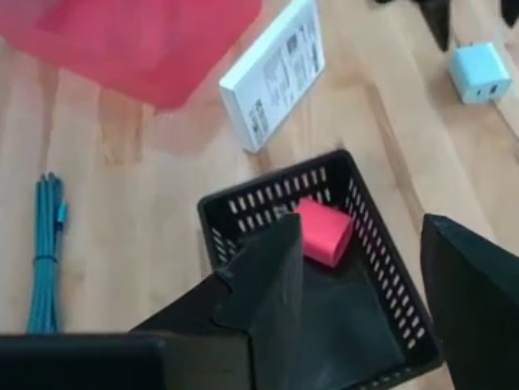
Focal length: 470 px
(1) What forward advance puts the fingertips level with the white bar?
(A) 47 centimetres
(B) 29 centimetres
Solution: B
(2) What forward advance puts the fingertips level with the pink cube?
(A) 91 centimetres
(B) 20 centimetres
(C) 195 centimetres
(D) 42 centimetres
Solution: B
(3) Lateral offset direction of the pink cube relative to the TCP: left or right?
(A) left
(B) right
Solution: A
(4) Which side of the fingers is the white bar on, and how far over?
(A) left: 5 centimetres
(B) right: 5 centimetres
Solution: A
